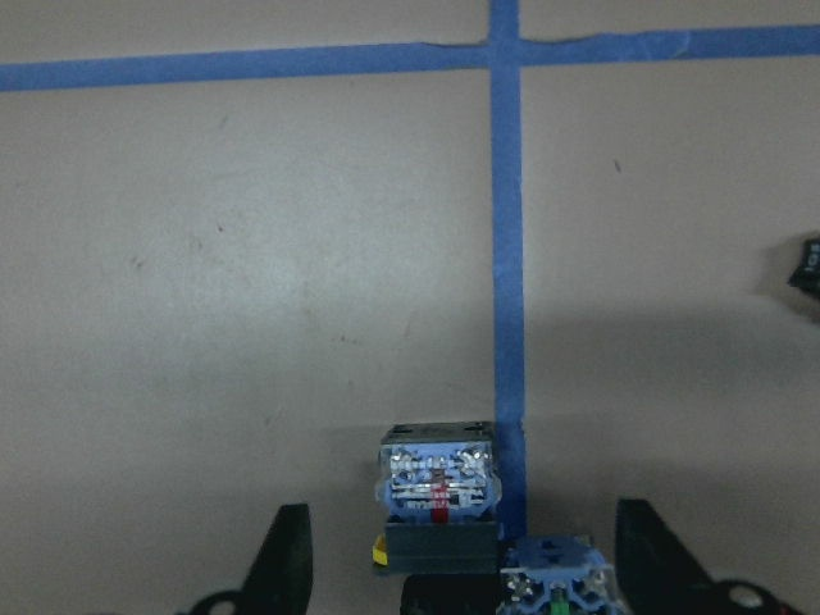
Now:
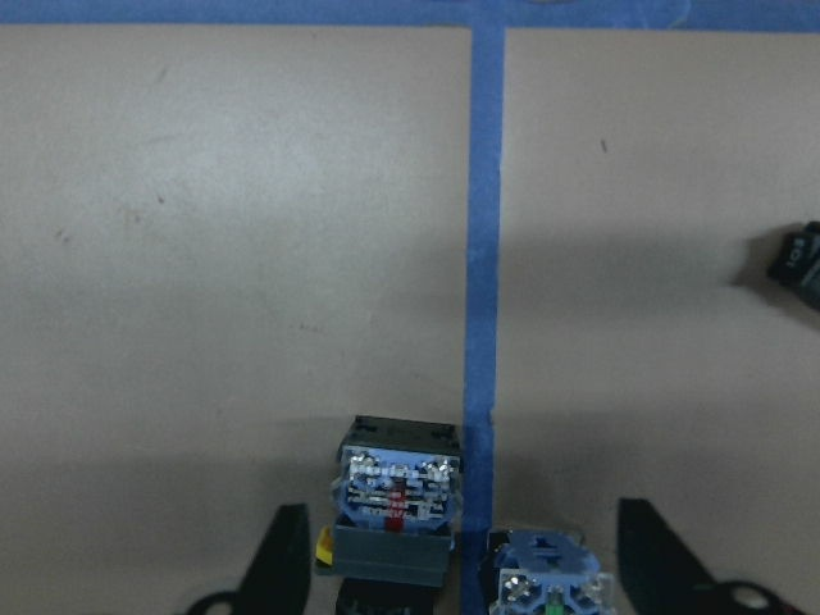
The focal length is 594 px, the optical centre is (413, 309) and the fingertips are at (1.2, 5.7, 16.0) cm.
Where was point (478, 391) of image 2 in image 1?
[509, 399]
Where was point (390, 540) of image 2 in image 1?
[437, 531]
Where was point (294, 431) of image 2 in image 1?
[336, 438]
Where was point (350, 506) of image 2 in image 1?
[396, 503]
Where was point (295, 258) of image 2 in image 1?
[336, 276]
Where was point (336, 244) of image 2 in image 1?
[373, 262]
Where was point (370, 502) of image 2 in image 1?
[414, 497]
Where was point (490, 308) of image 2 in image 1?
[516, 319]
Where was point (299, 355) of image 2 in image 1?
[340, 366]
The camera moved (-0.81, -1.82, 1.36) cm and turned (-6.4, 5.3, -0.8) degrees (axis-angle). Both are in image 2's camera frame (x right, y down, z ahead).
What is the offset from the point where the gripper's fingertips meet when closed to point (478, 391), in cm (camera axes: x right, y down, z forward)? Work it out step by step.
In image 1: (509, 399)
Lens distortion: small
Without the rotation = (509, 399) rotated by (6.4, -5.3, 0.8) degrees = (452, 332)
Parallax in y = 332 - 391 = -59 px
Pixels from centre = 332 - 309 = 23 px
Depth = (focal length * move down - pixels from centre * move ahead) / parallax = (594 * (-1.82) - 23 * 1.36) / (-59) = (-1081.08 - 31.28) / (-59) = -1112.36 / (-59) = 18.9 cm
Right of the camera = (x - centre x) * depth / focal length = (478 - 413) * 18.9 / 594 = 2.1 cm
Down from the camera = (y - centre y) * depth / focal length = (391 - 309) * 18.9 / 594 = 2.6 cm
From the fingertips = (right, down, depth) - fingertips = (2.1, 2.6, 18.9) - (1.2, 5.7, 16.0) = (0.9, -3.1, 2.9) cm
Would the fingertips close on that exact spot? no
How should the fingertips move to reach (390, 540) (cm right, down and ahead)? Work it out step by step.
In image 1: (437, 531)
Lens distortion: small
Without the rotation = (437, 531) rotated by (6.4, -5.3, 0.8) degrees = (380, 458)
Parallax in y = 458 - 540 = -82 px
Pixels from centre = 458 - 309 = 149 px
Depth = (focal length * move down - pixels from centre * move ahead) / parallax = (594 * (-1.82) - 149 * 1.36) / (-82) = (-1081.08 - 202.64) / (-82) = -1283.72 / (-82) = 15.7 cm
Right of the camera = (x - centre x) * depth / focal length = (390 - 413) * 15.7 / 594 = -0.6 cm
Down from the camera = (y - centre y) * depth / focal length = (540 - 309) * 15.7 / 594 = 6.1 cm
From the fingertips = (right, down, depth) - fingertips = (-0.6, 6.1, 15.7) - (1.2, 5.7, 16.0) = (-1.8, 0.4, -0.3) cm
Would the fingertips close on that exact spot? yes
